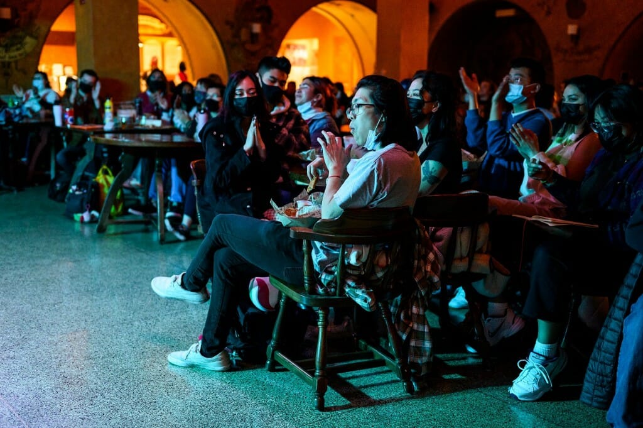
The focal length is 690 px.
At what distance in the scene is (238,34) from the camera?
42.2 ft

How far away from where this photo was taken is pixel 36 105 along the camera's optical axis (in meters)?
9.59

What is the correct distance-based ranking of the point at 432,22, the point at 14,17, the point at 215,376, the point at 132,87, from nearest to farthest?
the point at 215,376
the point at 132,87
the point at 14,17
the point at 432,22

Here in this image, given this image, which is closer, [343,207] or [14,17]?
[343,207]

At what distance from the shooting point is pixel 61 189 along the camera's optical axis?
7258 millimetres

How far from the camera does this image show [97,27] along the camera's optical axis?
29.2 feet

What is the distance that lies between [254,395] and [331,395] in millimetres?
321

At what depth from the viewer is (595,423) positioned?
8.82ft

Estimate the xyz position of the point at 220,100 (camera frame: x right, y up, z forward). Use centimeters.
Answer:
(-90, 101, 616)

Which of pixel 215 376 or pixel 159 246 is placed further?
pixel 159 246

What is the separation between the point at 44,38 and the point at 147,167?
6201 millimetres

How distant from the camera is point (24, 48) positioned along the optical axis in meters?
11.0

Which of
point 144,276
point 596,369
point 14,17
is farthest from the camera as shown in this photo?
point 14,17

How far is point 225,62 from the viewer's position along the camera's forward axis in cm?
1279

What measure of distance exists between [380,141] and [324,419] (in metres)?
1.11

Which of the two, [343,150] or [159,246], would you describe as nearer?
[343,150]

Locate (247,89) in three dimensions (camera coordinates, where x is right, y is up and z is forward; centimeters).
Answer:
(-40, 67, 374)

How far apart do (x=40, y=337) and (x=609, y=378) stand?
2.62m

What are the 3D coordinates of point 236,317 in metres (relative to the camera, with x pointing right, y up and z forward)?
(-0.40, -0.49, 3.27)

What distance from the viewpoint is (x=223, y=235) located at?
3.01 m

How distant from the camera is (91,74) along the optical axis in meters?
8.27

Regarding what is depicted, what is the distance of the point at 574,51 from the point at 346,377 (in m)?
10.3

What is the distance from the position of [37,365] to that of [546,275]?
7.43 ft
